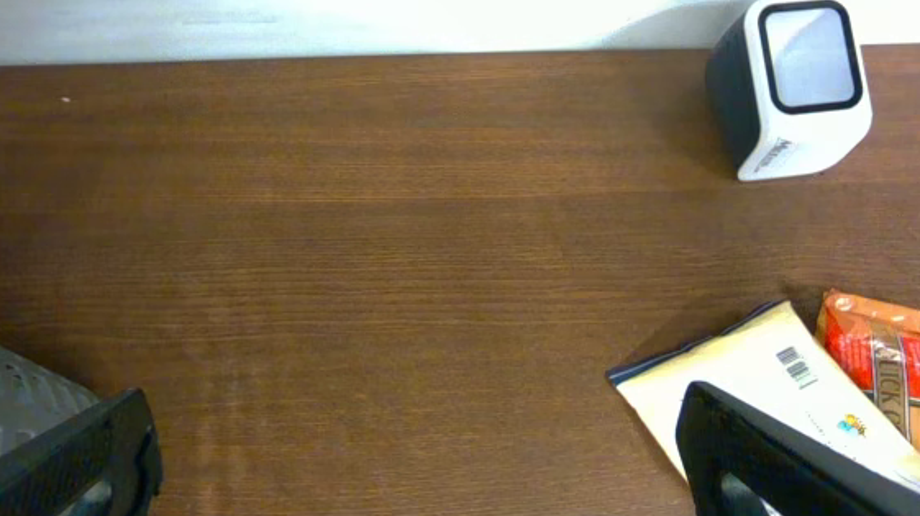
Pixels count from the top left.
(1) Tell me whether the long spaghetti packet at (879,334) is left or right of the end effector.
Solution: right
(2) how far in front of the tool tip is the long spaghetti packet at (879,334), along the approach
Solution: approx. 22.3 centimeters
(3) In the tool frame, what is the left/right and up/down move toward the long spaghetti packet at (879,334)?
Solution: right by 31.6 centimeters and down by 15.3 centimeters
